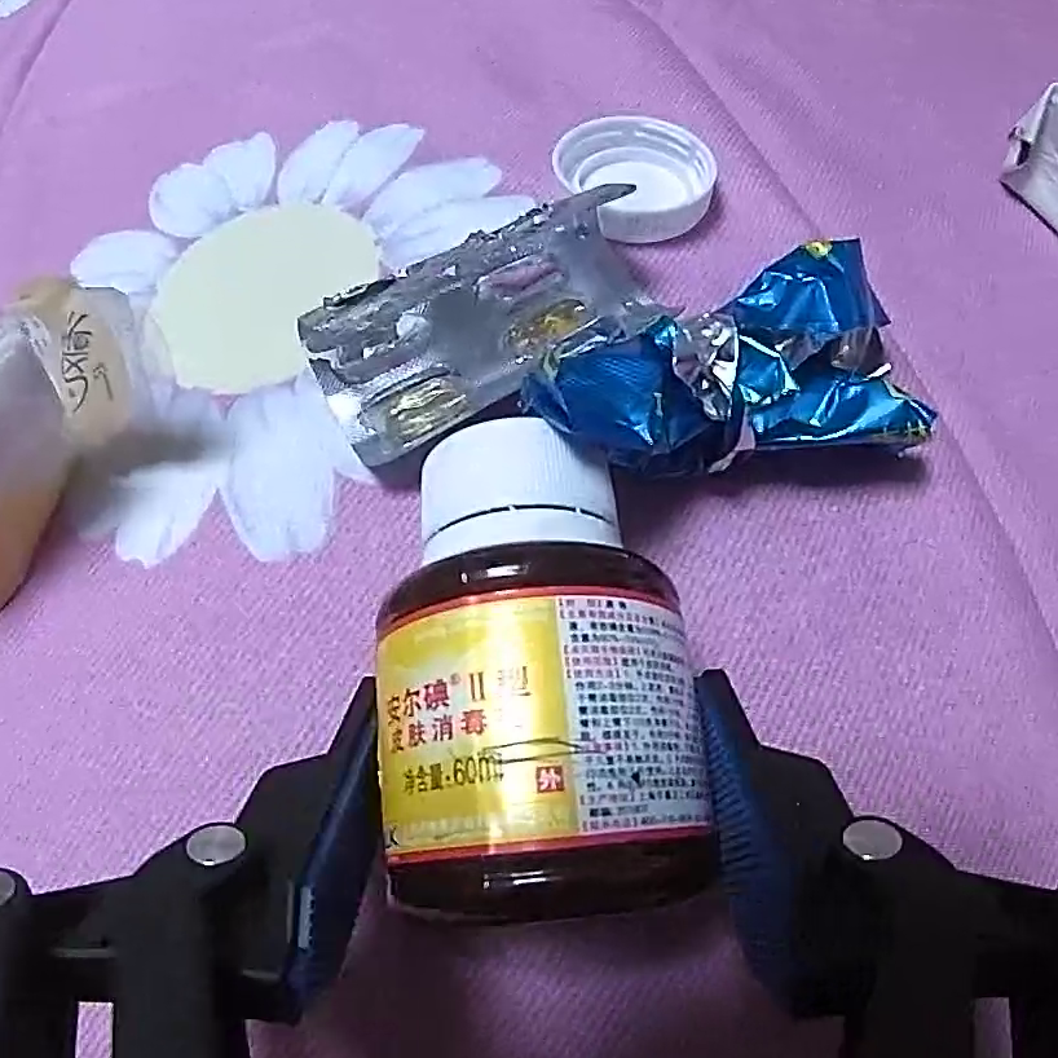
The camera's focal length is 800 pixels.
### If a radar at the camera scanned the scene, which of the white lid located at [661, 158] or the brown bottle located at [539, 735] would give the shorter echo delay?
The brown bottle.

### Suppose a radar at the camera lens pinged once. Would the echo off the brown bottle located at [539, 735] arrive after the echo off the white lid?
No.

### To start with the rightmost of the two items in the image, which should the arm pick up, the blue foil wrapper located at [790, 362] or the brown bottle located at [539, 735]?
The blue foil wrapper.

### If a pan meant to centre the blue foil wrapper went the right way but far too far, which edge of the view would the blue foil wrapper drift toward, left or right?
Left.

